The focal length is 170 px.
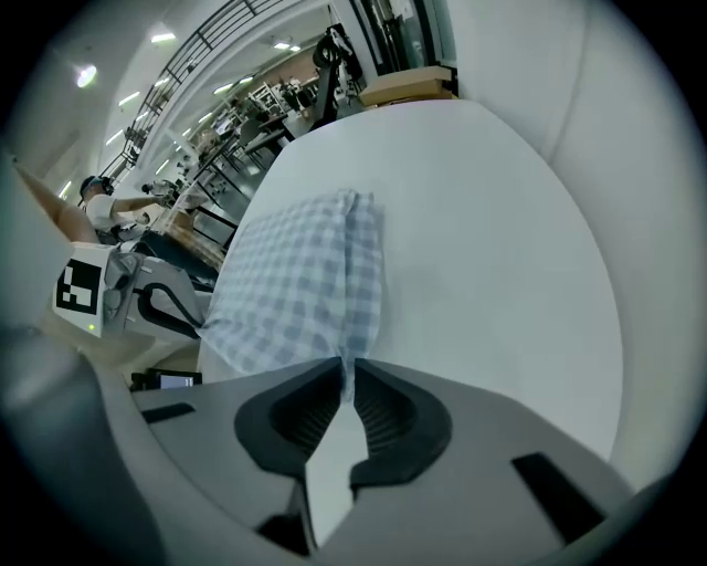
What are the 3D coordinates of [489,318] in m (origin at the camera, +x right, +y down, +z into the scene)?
(0.124, 0.036, 0.120)

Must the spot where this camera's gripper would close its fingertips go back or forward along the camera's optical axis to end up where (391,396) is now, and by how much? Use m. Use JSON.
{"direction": "back", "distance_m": 0.040}

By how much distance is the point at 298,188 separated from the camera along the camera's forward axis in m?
0.29

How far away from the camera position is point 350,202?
21.8 centimetres

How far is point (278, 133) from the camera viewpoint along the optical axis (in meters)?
0.66

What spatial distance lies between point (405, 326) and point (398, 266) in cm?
6.1

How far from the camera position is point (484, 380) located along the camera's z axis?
104mm

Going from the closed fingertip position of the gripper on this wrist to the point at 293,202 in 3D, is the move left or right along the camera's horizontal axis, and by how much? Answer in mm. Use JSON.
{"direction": "left", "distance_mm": 95}

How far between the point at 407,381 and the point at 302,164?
0.43m

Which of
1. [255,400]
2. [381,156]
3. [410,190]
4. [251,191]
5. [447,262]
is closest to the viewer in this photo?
[255,400]

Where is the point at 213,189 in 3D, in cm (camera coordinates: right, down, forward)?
(-324.2, -212.0, 303.0)

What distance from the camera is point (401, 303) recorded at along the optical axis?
6.03 inches

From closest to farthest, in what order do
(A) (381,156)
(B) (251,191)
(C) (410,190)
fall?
(C) (410,190), (A) (381,156), (B) (251,191)

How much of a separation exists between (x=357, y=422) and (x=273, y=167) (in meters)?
0.57

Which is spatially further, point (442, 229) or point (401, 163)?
point (401, 163)

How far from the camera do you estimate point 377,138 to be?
0.28 m

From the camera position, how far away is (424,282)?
0.502 feet

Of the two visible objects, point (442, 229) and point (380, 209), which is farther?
point (380, 209)

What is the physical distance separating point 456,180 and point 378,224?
0.13 metres

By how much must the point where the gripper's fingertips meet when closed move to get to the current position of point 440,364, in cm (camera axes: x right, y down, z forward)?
(8.3, 2.0, 1.5)

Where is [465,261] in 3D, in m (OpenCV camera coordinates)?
(0.115, -0.017, 0.146)

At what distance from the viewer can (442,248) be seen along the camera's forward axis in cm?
15.9

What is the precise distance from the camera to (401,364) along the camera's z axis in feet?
0.43

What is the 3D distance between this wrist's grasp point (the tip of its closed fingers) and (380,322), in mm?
60

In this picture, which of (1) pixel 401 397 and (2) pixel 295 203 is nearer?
(1) pixel 401 397

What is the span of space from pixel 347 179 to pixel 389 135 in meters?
0.15

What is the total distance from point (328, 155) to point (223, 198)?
3.83 metres
